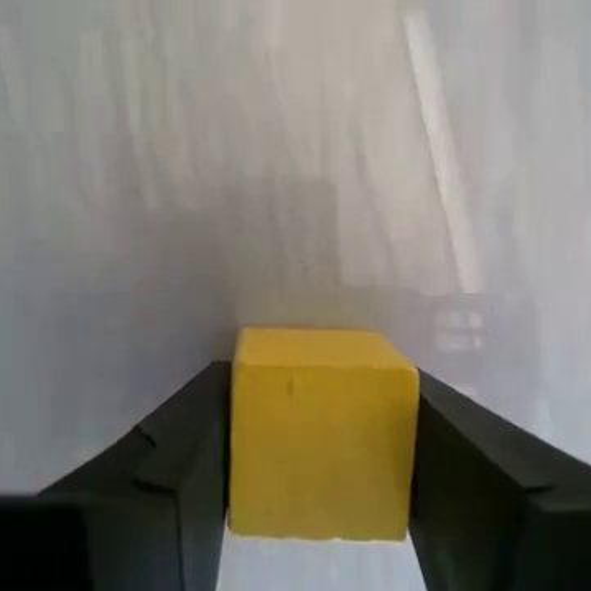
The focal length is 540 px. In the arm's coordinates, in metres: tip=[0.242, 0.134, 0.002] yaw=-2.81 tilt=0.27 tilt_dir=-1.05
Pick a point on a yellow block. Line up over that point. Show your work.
Yellow block: pixel (325, 384)
Spot straight below the gripper: (309, 386)
Gap right in the picture ≈ 0.001 m
Gap up in the picture ≈ 0.007 m
Picture right, in the arm's axes = (cos(yaw), sin(yaw)) = (cos(-2.81), sin(-2.81)) = (-0.946, -0.326)
Picture up, in the arm's axes = (-sin(yaw), cos(yaw)) = (0.326, -0.946)
Move = gap right × picture right + gap up × picture up = 0.001 × (-0.946, -0.326) + 0.007 × (0.326, -0.946) = (0.001, -0.007) m
New position = tip + move = (0.242, 0.134) + (0.001, -0.007) = (0.243, 0.127) m
Length of the move = √(0.001² + (-0.007)²) = 0.007 m
Lined up before the move (within 0.02 m)? 0.007 < 0.02, so yes
